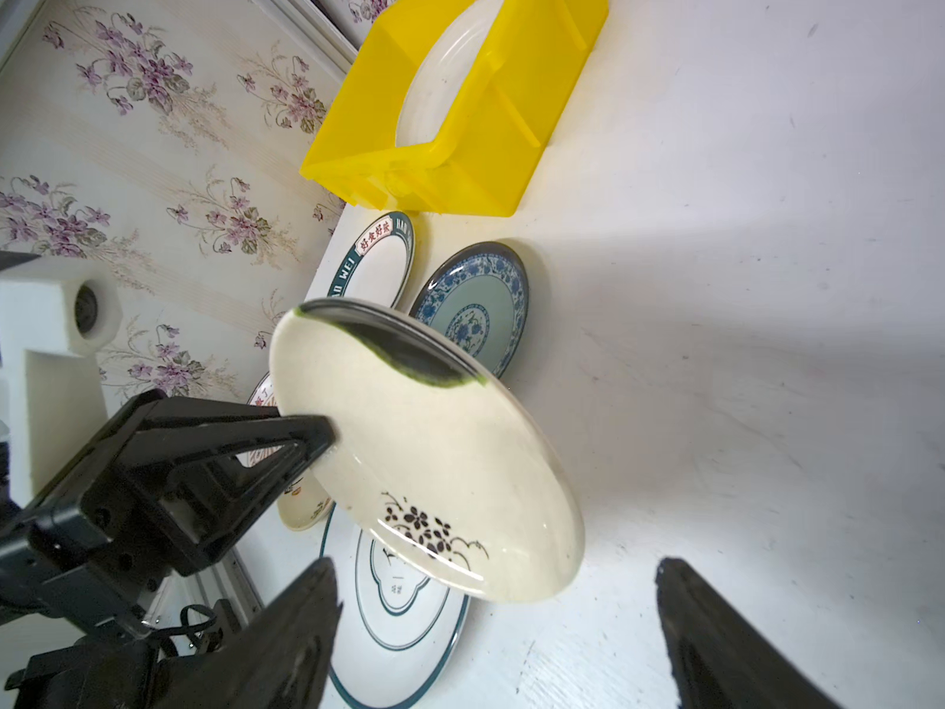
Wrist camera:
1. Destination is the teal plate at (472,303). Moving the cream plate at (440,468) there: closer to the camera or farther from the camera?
farther
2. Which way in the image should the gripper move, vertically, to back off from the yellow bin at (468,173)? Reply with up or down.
down
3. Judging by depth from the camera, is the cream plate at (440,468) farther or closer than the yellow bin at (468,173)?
closer
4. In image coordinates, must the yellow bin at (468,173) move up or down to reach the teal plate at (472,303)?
down
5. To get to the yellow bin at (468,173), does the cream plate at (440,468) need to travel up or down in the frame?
up
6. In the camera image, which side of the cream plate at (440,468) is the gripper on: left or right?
right
